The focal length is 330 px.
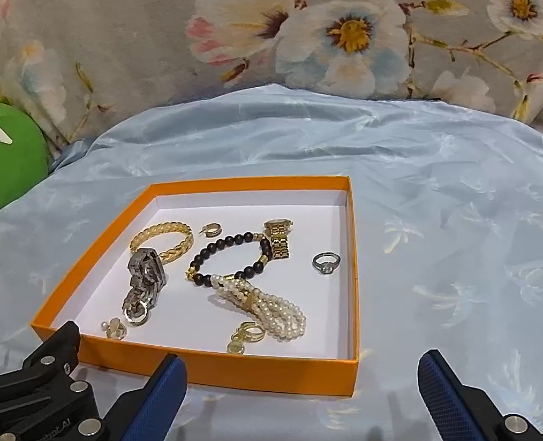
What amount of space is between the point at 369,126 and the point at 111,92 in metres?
0.459

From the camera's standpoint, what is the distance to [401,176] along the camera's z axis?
357mm

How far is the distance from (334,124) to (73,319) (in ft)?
1.280

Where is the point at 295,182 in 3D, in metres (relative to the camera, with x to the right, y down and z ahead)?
(0.022, -0.036, 0.314)

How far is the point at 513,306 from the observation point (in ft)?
0.582

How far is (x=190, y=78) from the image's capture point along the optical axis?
1.750 ft

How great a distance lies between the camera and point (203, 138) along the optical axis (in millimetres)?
481

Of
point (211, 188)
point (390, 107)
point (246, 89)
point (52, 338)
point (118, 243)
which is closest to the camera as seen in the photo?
point (52, 338)

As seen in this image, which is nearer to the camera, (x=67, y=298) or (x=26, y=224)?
(x=67, y=298)

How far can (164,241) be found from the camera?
0.294m

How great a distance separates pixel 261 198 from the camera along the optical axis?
32.6cm

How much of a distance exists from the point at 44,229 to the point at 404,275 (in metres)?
0.427

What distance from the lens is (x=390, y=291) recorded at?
0.208 metres

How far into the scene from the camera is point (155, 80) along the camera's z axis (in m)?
0.533

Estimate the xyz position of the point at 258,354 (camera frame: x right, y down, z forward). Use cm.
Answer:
(-0.8, 7.5, 17.7)

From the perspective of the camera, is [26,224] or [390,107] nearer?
[26,224]

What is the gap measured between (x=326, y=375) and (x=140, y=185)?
1.263ft

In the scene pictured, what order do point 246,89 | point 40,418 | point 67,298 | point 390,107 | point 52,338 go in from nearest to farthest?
point 40,418, point 52,338, point 67,298, point 390,107, point 246,89

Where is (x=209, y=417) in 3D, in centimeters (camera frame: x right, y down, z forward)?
(-3.3, 9.6, 14.2)

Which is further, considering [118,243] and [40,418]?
[118,243]

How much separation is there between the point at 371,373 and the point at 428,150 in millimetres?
331

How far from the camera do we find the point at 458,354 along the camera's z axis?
15.2cm

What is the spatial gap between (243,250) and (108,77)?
1.572 ft
